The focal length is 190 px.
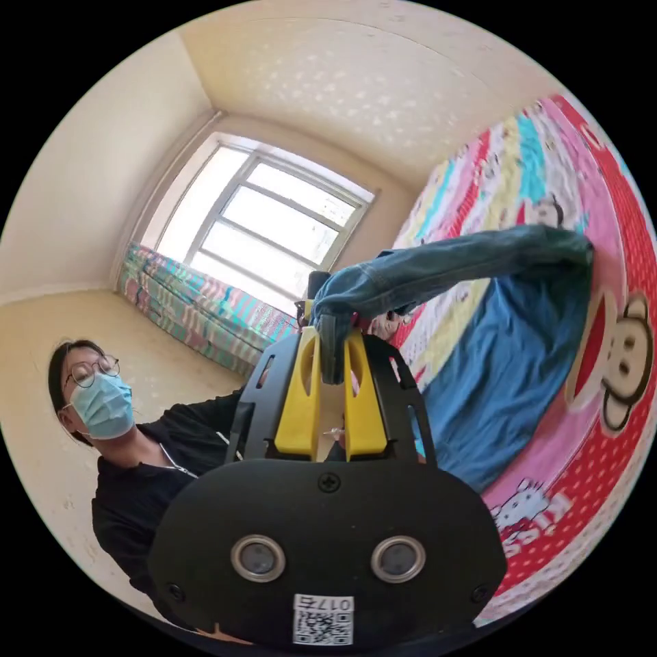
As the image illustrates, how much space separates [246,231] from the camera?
1.45 metres

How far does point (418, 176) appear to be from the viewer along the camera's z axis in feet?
3.69

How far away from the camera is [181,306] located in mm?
1224

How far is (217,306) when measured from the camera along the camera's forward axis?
1322 millimetres

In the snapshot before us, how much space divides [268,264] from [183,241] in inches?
37.46

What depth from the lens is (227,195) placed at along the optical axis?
1364mm

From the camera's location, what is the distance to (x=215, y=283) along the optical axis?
1.31 meters

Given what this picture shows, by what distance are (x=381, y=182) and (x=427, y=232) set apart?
40.02 inches

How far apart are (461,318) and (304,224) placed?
5.158 ft

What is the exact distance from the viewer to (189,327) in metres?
1.26

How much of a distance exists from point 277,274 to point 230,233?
0.60 m

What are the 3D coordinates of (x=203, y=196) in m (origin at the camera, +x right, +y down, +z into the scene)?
(-1.229, -1.365, 1.352)

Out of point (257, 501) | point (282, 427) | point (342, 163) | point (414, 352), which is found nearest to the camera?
point (257, 501)

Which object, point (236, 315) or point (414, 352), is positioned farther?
point (236, 315)

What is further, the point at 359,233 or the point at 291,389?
the point at 359,233

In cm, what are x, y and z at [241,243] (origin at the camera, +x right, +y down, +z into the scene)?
(-78.0, -82.5, 149.7)

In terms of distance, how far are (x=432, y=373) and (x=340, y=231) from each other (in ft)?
5.01

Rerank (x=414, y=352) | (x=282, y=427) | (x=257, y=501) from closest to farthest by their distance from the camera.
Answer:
(x=257, y=501) → (x=282, y=427) → (x=414, y=352)

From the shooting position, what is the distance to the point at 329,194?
1.50 m

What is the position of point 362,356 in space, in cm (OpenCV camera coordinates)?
(1.7, 1.0, 9.4)

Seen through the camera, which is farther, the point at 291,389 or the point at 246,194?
the point at 246,194

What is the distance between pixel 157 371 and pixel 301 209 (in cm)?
169.3

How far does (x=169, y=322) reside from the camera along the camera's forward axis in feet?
4.42
